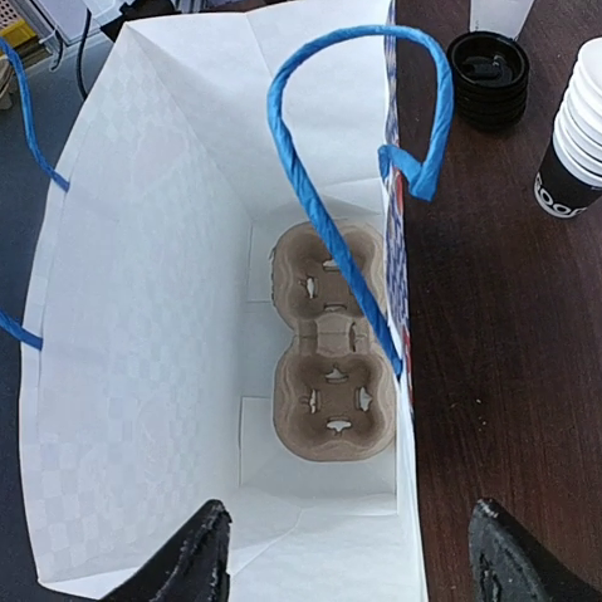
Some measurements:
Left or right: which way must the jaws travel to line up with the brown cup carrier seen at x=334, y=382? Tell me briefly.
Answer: Confirmed: left.
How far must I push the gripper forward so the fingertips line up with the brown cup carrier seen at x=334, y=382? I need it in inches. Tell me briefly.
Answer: The brown cup carrier seen at x=334, y=382: 10.6 inches.
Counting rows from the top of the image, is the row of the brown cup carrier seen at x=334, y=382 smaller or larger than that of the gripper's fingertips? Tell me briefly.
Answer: The row number is smaller for the brown cup carrier seen at x=334, y=382.
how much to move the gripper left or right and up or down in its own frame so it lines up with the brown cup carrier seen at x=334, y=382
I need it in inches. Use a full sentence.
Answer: It's 0.4 inches to the left and 5.8 inches down in the gripper's frame.
